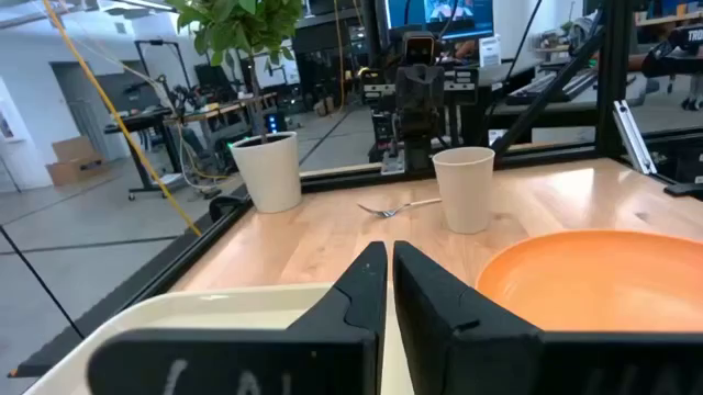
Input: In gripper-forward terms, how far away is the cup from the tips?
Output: Around 37.2 centimetres
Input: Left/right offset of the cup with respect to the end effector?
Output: Right by 14.8 centimetres
